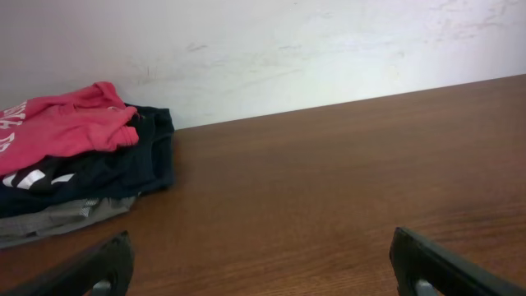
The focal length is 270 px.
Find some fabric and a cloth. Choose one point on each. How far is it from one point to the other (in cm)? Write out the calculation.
Fabric: pixel (126, 172), depth ≈ 37.3 cm
Cloth: pixel (68, 217), depth ≈ 34.9 cm
Gap across the image ≈ 8.7 cm
Depth gap = 37.3 − 34.9 = 2.4 cm
Straight-line distance = √(gap across the image² + depth gap²) = √(8.7² + 2.4²) = 9.0 cm
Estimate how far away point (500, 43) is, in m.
0.628
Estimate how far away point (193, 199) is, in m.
0.393
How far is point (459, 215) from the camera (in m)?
0.311
